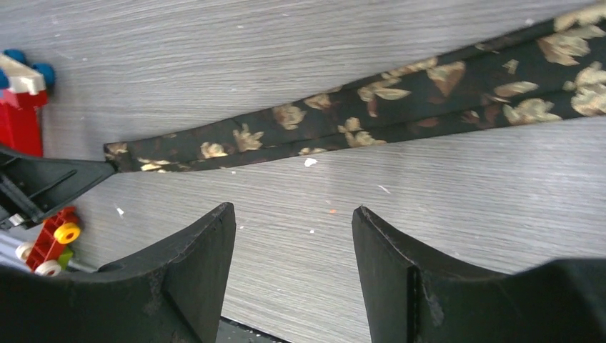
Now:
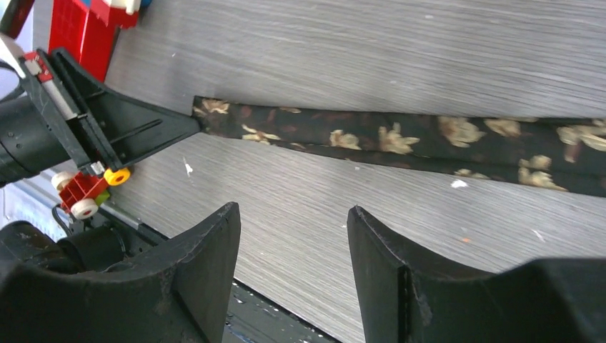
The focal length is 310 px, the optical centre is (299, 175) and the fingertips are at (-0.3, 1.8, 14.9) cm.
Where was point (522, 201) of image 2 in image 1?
[360, 162]
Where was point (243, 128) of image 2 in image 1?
[139, 160]
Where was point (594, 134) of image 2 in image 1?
[384, 87]
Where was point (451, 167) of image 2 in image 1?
[295, 149]
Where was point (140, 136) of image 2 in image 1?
[59, 187]
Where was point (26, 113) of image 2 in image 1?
out of view
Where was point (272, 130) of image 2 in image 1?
[161, 156]
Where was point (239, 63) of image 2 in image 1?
[128, 109]
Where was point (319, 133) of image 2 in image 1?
[193, 150]
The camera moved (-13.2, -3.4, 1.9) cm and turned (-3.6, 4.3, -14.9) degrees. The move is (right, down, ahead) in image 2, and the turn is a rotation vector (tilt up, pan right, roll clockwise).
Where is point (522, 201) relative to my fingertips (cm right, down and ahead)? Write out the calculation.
Same point in image 1: (360, 162)
Lens distortion: small
Corrected for the turn = (360, 162) rotated by (3.6, -4.3, 14.9) degrees = (340, 156)
Parallax in x = 340 − 522 = -182 px
Pixels from centre = 340 − 299 = 41 px
Depth = (focal length × move right − pixels from centre × move ahead) / parallax = (310 × (-13.2) − 41 × 1.9) / (-182) = (-4092 − 77.9) / (-182) = -4169.9 / (-182) = 22.9 cm
Right of the camera ≈ 16.7 cm
Down from the camera ≈ 2.0 cm
Offset = (right, down, depth) − fingertips = (16.7, 2.0, 22.9) − (-0.3, 1.8, 14.9) = (17.0, 0.2, 8.0) cm
Would closing now pinch that exact spot? no
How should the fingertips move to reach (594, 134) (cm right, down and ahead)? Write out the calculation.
Same point in image 1: (384, 87)
Lens distortion: small
Corrected for the turn = (384, 87) rotated by (3.6, -4.3, 14.9) degrees = (383, 90)
Parallax in x = 383 − 594 = -211 px
Pixels from centre = 383 − 299 = 84 px
Depth = (focal length × move right − pixels from centre × move ahead) / parallax = (310 × (-13.2) − 84 × 1.9) / (-211) = (-4092 − 159.6) / (-211) = -4251.6 / (-211) = 20.1 cm
Right of the camera ≈ 19.4 cm
Down from the camera ≈ -2.7 cm
Offset = (right, down, depth) − fingertips = (19.4, -2.7, 20.1) − (-0.3, 1.8, 14.9) = (19.7, -4.5, 5.2) cm
Would closing now pinch that exact spot? no
